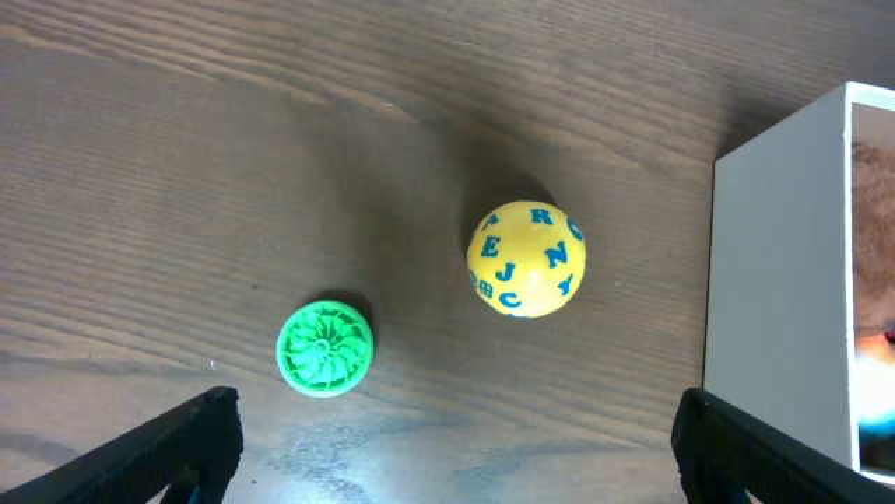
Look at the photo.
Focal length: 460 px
**Question:** In an image editor, if I drag the green toy horizontally until it overlaps the gripper, which direction, right or left, do I drag?
(a) left
(b) right
**Answer:** b

**Question:** If this photo were mirrored left-to-right, would the green toy then appear to the right of the yellow ball?
(a) no
(b) yes
**Answer:** b

